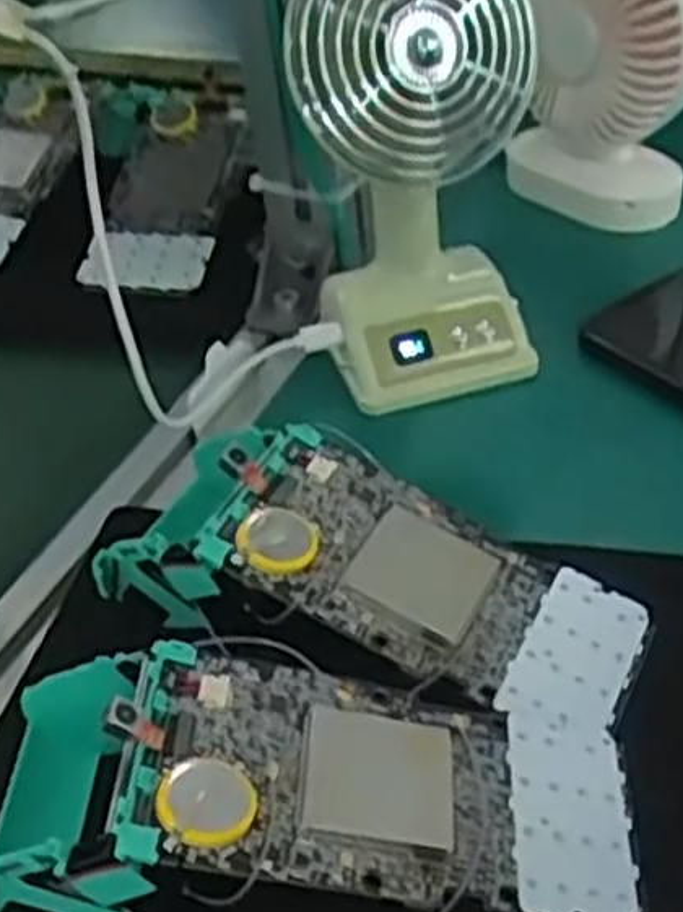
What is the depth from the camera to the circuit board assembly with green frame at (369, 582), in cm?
37.9
